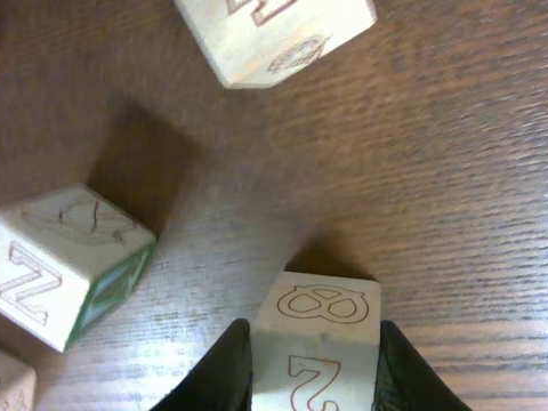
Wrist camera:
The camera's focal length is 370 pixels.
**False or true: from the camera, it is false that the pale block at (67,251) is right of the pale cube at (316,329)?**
true

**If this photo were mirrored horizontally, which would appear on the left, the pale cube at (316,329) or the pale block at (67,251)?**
the pale cube

